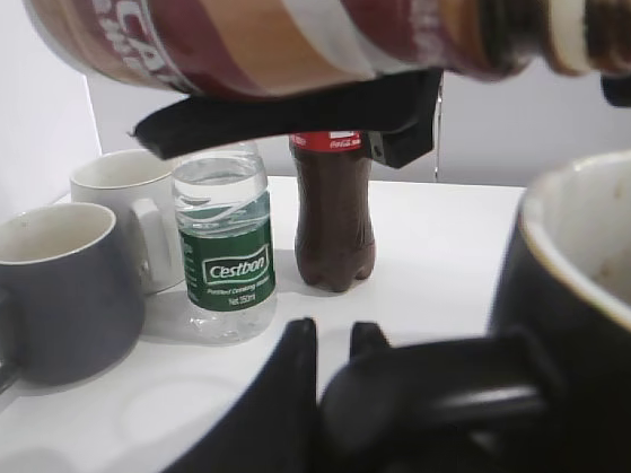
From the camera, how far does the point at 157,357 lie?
0.36 m

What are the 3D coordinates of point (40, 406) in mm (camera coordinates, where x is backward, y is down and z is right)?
(-325, 97, -157)

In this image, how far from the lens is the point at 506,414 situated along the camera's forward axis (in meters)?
0.07

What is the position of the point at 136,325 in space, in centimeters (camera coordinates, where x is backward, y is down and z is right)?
(-36.2, 5.7, -11.5)

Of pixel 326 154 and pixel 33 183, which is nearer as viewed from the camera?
pixel 326 154

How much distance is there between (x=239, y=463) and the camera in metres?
0.07

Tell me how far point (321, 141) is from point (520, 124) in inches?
12.25

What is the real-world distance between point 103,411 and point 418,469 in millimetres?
293

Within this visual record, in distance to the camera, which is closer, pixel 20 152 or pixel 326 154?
pixel 326 154

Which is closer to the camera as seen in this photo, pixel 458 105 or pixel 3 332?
pixel 3 332

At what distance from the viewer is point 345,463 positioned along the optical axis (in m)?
0.07

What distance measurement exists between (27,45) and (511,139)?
1.649 feet

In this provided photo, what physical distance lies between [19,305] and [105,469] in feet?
0.33

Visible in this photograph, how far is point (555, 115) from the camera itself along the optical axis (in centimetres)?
57.6

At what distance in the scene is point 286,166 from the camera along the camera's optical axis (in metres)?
0.66

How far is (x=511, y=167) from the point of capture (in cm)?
61.0

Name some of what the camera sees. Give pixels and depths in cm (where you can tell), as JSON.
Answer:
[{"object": "cola bottle", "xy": [331, 215], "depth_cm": 39.6}, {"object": "white mug", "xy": [126, 207], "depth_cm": 38.7}, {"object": "water bottle", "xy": [222, 241]}, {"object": "dark grey mug", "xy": [43, 294], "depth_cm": 31.0}]

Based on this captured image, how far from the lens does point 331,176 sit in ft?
1.25
